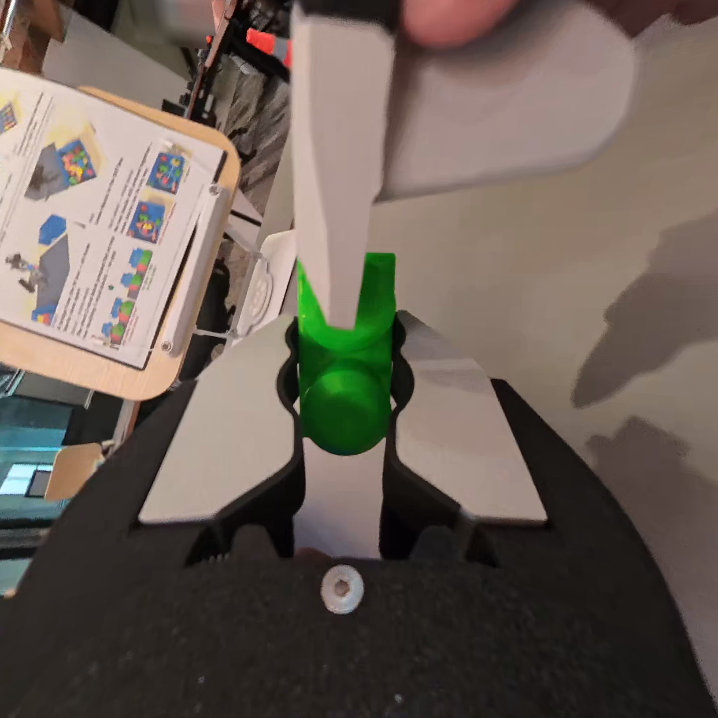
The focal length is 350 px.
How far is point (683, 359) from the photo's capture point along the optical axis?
15.3 centimetres

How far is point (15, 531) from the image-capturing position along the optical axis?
84.4 cm

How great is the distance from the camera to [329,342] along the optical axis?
0.099 m

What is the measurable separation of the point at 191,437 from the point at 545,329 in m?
0.191

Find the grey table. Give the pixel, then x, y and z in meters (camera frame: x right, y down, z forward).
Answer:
[520,331], at (0.095, -0.018, 0.212)

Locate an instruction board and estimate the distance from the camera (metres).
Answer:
[63, 216], 0.399 metres

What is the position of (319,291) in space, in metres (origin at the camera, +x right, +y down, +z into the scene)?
(-0.009, -0.016, 0.081)

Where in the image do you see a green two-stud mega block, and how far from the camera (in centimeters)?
(344, 395), 9.9 centimeters

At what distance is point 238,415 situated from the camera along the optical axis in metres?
0.082

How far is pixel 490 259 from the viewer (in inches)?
9.38

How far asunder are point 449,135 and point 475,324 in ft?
0.614

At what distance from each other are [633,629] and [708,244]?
6.83 inches

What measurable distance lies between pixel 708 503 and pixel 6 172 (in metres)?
0.668

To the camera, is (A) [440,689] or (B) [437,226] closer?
(A) [440,689]

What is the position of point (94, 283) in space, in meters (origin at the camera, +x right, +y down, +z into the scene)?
(-0.315, -0.092, 0.407)

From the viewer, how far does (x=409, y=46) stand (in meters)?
0.056

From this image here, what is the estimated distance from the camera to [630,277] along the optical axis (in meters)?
0.174

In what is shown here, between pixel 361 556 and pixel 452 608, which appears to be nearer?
pixel 452 608

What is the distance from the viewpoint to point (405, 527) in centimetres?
24.6
